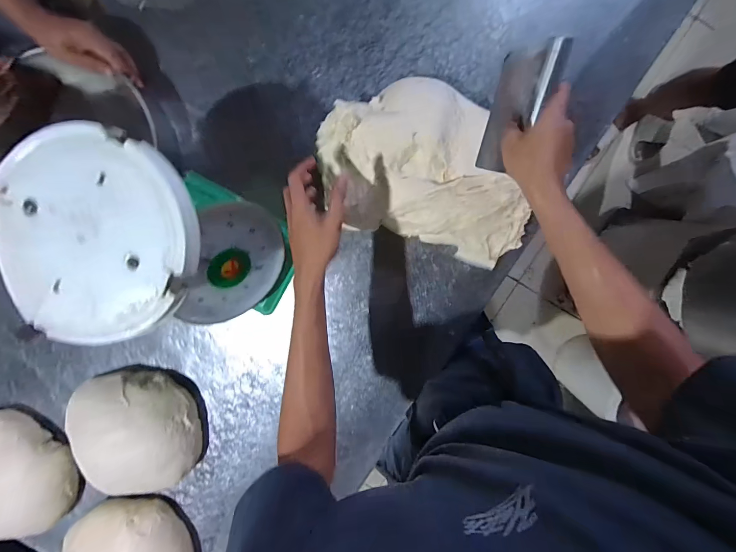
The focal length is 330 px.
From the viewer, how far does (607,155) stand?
4.223 ft

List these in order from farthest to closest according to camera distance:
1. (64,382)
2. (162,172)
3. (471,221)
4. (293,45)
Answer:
(64,382)
(293,45)
(471,221)
(162,172)

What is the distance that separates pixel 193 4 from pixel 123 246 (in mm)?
496

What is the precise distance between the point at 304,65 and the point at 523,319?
128.7 centimetres

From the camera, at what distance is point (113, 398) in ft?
1.91

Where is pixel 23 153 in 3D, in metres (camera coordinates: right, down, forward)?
(-0.354, -0.126, 0.338)

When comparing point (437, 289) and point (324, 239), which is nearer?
point (324, 239)

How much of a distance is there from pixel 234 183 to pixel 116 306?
1.094 ft

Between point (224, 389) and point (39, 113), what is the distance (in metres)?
0.67

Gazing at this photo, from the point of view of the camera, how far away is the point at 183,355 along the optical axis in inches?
25.39

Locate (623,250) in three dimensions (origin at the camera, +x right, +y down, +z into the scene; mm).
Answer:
(1029, -104, 1322)

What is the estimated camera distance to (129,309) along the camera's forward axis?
0.36m

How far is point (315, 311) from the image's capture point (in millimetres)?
410

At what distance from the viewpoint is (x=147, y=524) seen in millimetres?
640

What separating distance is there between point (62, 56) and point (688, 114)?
1.86 meters

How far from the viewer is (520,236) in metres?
0.55

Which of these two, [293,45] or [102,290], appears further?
[293,45]

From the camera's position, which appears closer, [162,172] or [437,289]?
[162,172]

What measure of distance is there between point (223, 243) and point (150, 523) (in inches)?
23.53

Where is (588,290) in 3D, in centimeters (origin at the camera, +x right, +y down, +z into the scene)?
(23.9, 1.6, 35.5)

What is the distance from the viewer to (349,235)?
0.61 m

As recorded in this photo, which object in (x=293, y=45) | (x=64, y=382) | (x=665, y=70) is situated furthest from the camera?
(x=665, y=70)

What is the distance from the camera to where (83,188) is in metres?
0.35
